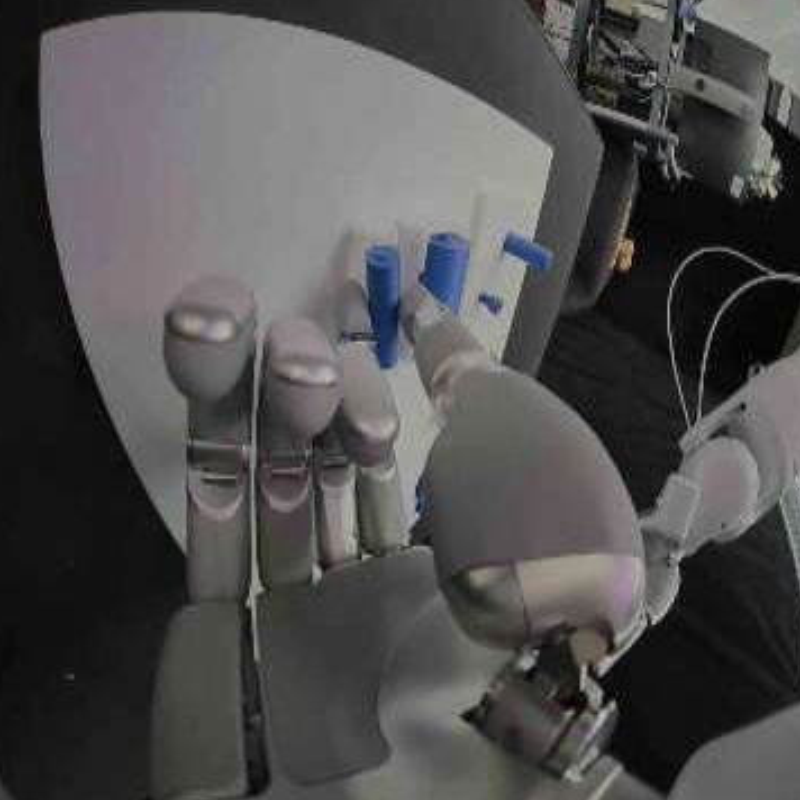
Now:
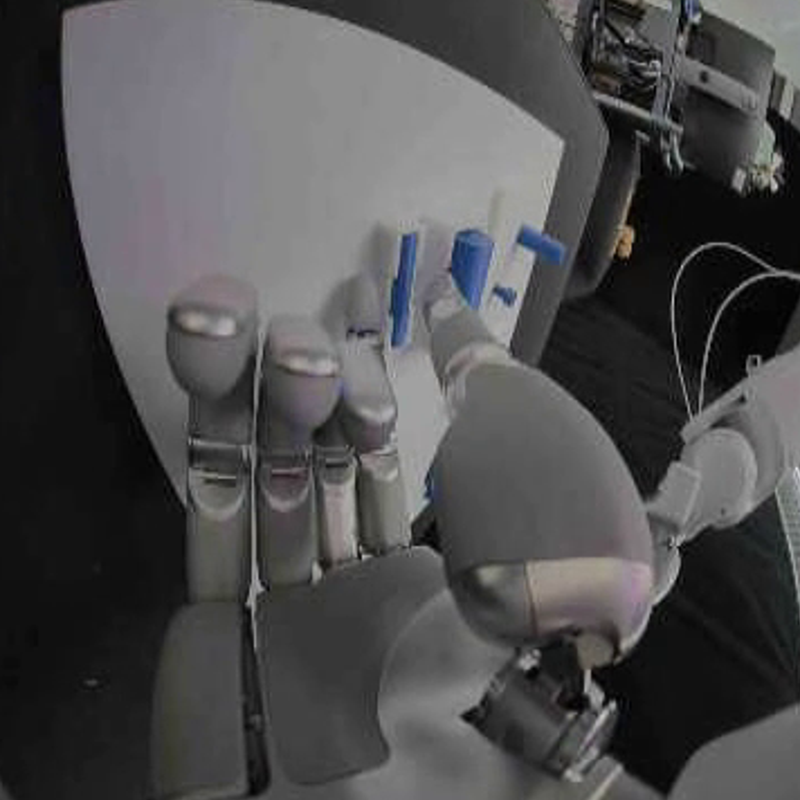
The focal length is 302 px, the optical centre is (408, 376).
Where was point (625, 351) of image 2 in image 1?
[625, 364]
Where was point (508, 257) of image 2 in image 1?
[494, 264]
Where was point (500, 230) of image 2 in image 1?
[482, 235]
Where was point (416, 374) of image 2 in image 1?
[404, 382]
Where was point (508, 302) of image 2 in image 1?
[494, 309]
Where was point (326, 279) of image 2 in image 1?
[302, 282]
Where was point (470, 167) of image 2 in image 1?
[451, 173]
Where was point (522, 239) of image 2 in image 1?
[508, 246]
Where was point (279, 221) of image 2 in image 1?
[253, 224]
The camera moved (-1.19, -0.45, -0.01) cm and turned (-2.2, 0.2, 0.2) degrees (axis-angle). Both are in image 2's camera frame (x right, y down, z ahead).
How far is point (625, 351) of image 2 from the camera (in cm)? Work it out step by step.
In image 1: (625, 364)
Lens distortion: too large to triangulate
Depth by eye ≈ 206.2 cm
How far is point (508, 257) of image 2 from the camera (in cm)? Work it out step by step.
In image 1: (494, 264)
Lens distortion: too large to triangulate
Depth by eye ≈ 25.0 cm
